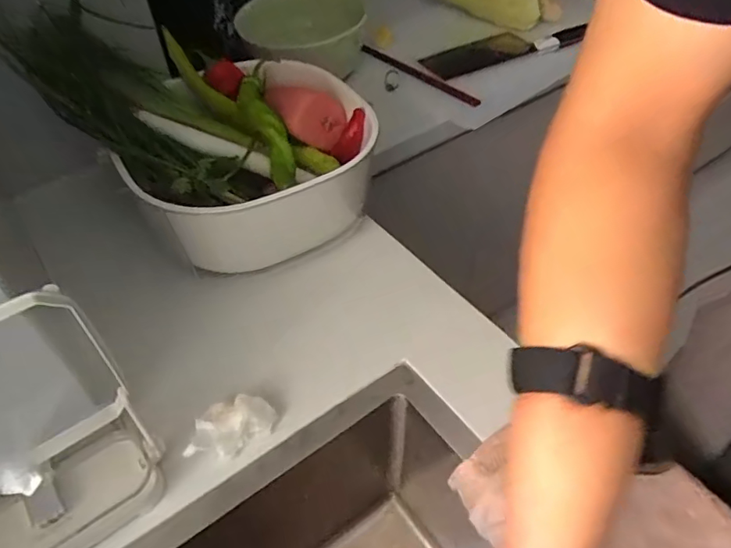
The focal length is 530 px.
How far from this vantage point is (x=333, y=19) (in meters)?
1.051

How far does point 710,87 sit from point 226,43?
61.8 cm

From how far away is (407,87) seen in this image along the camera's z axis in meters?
0.788

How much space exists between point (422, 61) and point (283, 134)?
1.353 ft

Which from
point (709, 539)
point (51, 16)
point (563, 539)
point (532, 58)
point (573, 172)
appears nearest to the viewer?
point (563, 539)

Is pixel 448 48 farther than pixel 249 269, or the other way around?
pixel 448 48

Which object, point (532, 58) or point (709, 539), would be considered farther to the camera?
point (532, 58)

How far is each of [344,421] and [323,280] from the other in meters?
0.156

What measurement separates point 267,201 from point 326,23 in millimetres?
739

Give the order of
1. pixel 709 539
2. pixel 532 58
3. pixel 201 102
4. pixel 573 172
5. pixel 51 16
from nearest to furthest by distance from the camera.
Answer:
pixel 573 172, pixel 709 539, pixel 51 16, pixel 201 102, pixel 532 58

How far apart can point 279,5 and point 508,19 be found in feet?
1.238

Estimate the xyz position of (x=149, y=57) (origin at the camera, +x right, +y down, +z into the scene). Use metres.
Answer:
(-0.216, -0.217, 0.528)

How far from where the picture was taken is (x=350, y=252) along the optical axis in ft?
1.809

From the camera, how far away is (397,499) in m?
0.573

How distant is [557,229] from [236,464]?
11.48 inches

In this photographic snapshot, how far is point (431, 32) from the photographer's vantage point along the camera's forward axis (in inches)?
34.33

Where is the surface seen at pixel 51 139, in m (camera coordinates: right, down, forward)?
(-0.325, -0.139, 0.546)

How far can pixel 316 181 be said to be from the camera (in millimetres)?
466

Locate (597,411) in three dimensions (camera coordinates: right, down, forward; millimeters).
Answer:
(107, 63, 245)

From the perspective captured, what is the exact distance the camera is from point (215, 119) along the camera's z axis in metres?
0.528

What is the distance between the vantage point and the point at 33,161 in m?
0.570

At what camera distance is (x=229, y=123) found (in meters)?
0.533

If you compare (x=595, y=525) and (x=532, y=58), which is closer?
(x=595, y=525)
